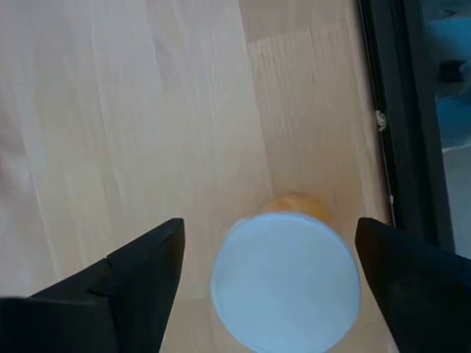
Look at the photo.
> Horizontal alignment with the black rail near (393, 118) requires moving which way, left or right?
right
> How deep is the black rail near (393, 118) relative to the fingertips, in the gripper's pointing direction in inches? Round it. Number only.
2
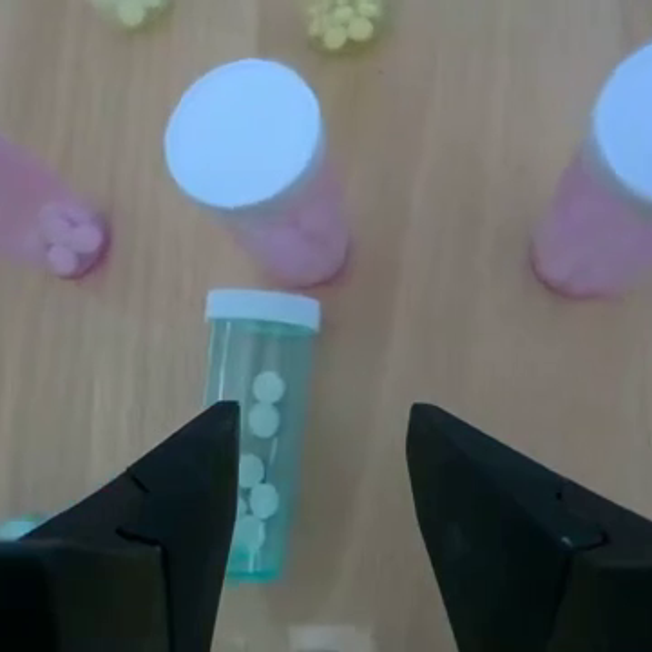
> Horizontal alignment with the greenish bottle requires moving which way, left or right?
left
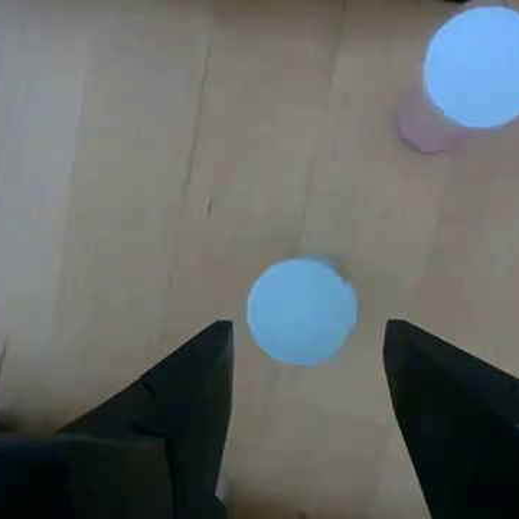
> Horizontal alignment with the pinkish bottle near (476, 78) requires moving which way, left or right?
right
